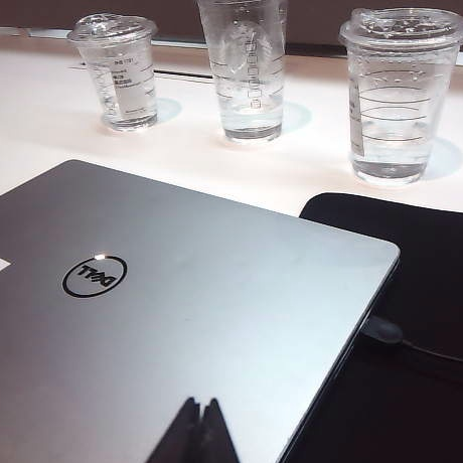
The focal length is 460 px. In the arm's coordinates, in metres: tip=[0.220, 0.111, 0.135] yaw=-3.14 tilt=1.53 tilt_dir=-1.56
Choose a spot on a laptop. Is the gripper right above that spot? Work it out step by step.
Laptop: at (151, 312)
Spot straight below the gripper: below the picture
Offset right in the picture: about -0.055 m
Offset up in the picture: about 0.136 m
Picture right, in the arm's axes = (cos(yaw), sin(yaw)) = (cos(-3.14), sin(-3.14)) = (-1.000, -0.002)
Picture up, in the arm's axes = (-sin(yaw), cos(yaw)) = (0.002, -1.000)
Move = offset right * picture right + offset up * picture up = -0.055 * (-1.000, -0.002) + 0.136 * (0.002, -1.000) = (0.055, -0.136) m
Goal = tip + move = (0.220, 0.111) + (0.055, -0.136) = (0.275, -0.025) m
Length of the move = sqrt(0.055^2 + (-0.136)^2) = 0.147 m
Lined up (within 0.02 m)? 0.147 >= 0.02, so no
